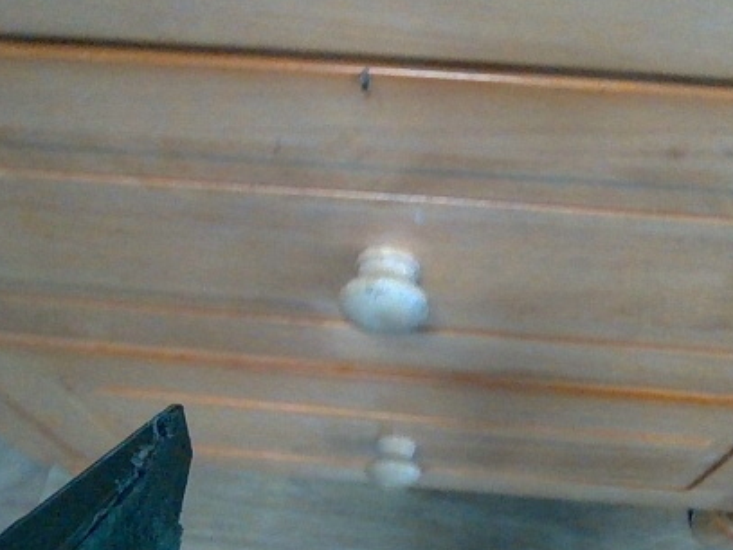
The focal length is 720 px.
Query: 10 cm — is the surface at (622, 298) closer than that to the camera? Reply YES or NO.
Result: NO.
